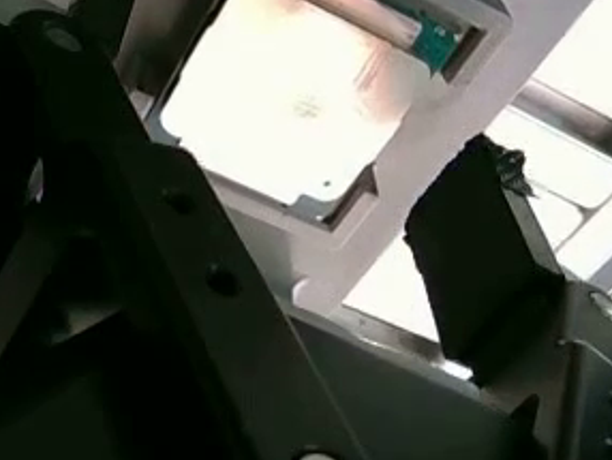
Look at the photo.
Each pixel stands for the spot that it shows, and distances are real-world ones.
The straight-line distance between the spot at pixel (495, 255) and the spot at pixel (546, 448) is 0.05 m.
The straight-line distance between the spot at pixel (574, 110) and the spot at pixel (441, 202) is 0.06 m.
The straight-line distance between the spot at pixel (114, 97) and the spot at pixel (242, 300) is 0.04 m.
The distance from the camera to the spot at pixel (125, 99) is 0.10 m.
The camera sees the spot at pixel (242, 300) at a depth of 0.08 m.
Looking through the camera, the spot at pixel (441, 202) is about 0.15 m away.
